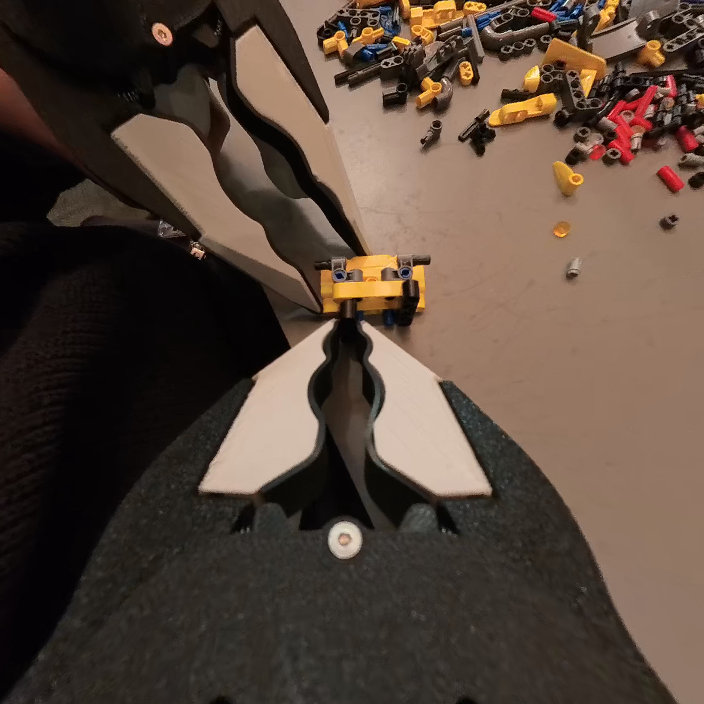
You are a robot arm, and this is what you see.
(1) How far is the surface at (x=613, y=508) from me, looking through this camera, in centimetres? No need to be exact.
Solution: Maybe 13 cm.
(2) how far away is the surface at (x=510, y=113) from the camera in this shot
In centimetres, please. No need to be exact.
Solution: Approximately 18 cm.
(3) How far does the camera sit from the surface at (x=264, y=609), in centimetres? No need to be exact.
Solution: About 4 cm.
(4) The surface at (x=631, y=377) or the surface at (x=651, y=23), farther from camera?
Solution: I think the surface at (x=651, y=23).
